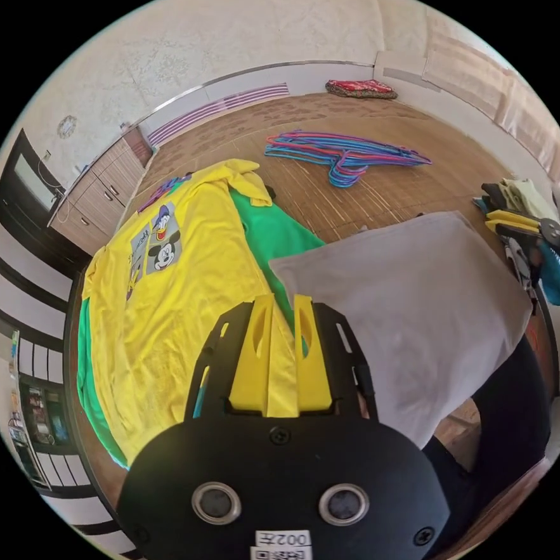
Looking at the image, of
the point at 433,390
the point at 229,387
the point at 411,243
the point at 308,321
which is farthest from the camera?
the point at 411,243

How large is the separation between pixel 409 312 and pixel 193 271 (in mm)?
345

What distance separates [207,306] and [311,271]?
164mm

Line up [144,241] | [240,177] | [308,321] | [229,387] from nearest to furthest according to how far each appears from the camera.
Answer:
[229,387] → [308,321] → [240,177] → [144,241]

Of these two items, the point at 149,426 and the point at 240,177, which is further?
the point at 240,177

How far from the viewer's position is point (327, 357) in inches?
2.94

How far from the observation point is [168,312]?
0.924 feet

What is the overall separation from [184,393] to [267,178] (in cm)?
53.3

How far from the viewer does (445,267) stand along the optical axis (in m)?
0.244

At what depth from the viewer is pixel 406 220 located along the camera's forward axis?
32.0 cm

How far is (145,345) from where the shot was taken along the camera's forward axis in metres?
0.249

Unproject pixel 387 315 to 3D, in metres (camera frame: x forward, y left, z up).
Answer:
(0.219, -0.148, -0.047)

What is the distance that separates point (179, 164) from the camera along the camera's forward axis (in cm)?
76.5

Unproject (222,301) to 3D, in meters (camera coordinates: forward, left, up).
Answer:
(0.248, 0.081, -0.030)

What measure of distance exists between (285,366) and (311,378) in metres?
0.158

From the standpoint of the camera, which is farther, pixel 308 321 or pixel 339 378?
pixel 308 321

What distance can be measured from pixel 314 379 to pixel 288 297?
0.182m

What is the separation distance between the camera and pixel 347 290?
23.9cm

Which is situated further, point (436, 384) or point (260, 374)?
point (436, 384)

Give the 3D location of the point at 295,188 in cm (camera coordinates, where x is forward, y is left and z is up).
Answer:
(42.3, -3.8, 23.3)

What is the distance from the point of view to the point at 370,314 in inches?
8.65

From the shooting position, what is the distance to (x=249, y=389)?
0.062 meters

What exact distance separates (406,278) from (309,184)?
1.062 feet
